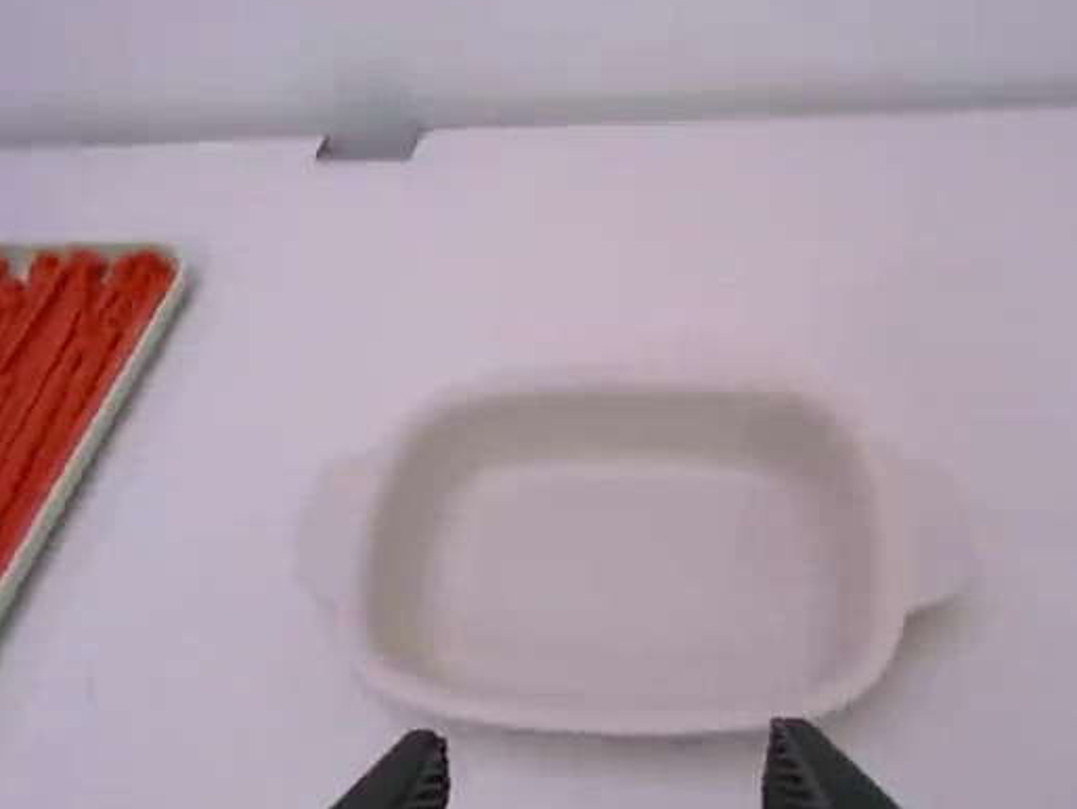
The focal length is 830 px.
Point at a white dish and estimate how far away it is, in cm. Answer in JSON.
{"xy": [594, 558], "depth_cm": 33.3}
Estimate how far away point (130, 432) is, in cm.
39.7
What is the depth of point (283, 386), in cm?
40.6
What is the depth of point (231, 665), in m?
0.321
